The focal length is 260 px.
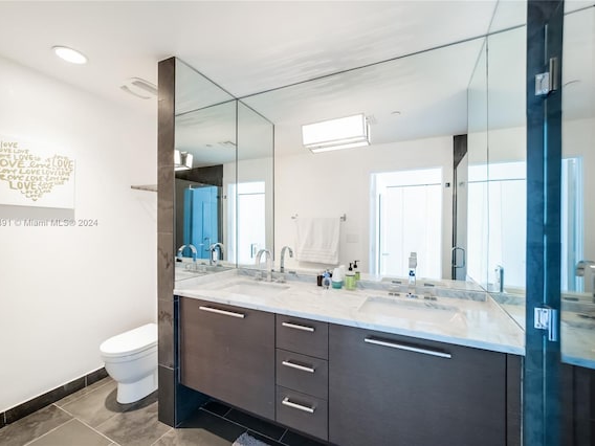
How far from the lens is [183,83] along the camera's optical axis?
5.72 ft

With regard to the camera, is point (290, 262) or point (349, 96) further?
point (290, 262)

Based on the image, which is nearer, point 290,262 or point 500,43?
point 500,43

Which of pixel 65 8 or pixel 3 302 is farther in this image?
pixel 3 302

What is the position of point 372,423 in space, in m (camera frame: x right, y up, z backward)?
(0.34, -0.92, -1.17)

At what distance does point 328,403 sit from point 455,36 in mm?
2046

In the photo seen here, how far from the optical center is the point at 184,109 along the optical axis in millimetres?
1806

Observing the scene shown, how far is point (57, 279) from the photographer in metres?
1.91

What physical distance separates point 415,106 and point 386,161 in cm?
43

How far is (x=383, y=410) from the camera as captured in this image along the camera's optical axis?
1.14 metres

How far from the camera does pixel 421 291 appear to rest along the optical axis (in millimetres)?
1674

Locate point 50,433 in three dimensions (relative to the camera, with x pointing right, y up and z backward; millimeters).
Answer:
(-1518, -1301, -1583)

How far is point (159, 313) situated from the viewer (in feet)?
5.69

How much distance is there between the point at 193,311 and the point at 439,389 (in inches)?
55.1

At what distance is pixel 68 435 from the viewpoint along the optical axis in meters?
1.58

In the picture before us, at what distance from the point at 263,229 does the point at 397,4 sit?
5.89 ft

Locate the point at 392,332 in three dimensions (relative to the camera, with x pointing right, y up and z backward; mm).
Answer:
(420, -484, -1127)

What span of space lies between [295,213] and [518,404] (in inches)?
69.4

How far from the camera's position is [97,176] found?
2.15 metres

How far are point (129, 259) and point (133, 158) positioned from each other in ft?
3.10

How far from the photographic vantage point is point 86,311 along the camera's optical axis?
6.80 feet
